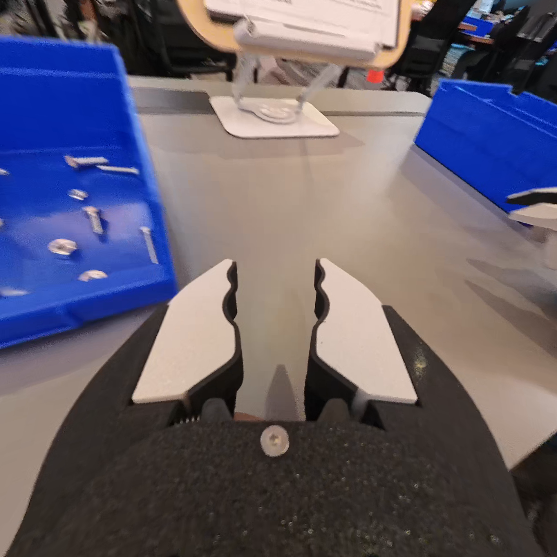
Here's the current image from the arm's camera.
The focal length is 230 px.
Q: Checking: how far is the white stand at pixel 277,120 from my camera right now in metres?
A: 0.437m from the camera.
Q: how far apart the blue bin at pixel 90,307 and the grey table at pixel 301,211
In metres, please.
A: About 0.239m, straight-line.
Q: What's the 3D distance the wooden board at pixel 397,51 to pixel 531,110 in metres?
A: Around 0.323m, point to point.
